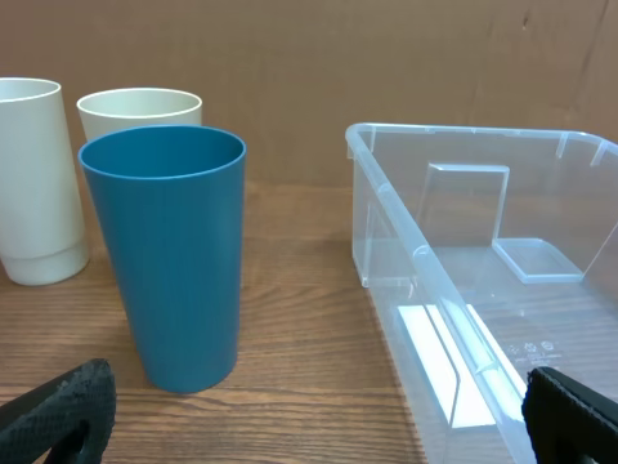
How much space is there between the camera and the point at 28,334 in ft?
1.10

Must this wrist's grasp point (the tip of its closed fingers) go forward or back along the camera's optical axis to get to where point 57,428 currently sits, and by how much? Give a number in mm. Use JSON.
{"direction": "back", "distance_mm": 19}

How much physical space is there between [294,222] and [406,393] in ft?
0.89

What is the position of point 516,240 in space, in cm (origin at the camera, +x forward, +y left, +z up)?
(46.8, -23.8, -1.0)

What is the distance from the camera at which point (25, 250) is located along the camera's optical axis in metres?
0.37

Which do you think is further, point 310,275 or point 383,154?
point 310,275

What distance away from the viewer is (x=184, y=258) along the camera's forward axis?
230mm

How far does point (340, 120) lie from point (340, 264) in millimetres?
233

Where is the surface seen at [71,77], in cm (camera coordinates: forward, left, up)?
(55.0, 30.8, 20.0)

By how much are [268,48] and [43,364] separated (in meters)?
0.42

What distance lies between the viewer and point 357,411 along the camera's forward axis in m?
0.29

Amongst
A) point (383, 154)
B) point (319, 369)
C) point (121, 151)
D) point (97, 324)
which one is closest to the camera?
point (121, 151)

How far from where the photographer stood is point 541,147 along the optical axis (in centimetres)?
41.3

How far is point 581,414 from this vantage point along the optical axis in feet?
0.24

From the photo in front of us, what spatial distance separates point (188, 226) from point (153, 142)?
0.284 ft

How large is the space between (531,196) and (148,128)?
0.38 meters

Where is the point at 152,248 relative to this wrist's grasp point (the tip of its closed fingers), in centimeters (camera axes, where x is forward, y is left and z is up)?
(12.7, 8.4, 2.6)

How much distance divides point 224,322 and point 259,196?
1.044ft

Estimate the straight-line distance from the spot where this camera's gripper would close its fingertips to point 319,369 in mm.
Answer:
234

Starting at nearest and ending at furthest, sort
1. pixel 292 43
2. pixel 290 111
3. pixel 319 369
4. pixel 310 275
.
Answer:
1. pixel 319 369
2. pixel 310 275
3. pixel 292 43
4. pixel 290 111

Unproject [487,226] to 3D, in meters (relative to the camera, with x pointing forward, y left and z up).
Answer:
(0.453, -0.196, 0.006)

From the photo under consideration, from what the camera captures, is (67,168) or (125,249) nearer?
(125,249)

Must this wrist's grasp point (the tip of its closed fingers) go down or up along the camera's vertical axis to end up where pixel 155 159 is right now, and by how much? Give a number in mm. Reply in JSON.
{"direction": "up", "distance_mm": 82}

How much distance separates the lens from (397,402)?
0.29 meters

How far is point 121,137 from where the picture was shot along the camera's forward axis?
0.852ft

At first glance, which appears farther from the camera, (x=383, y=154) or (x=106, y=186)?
(x=383, y=154)

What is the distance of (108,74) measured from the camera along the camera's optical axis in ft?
1.80
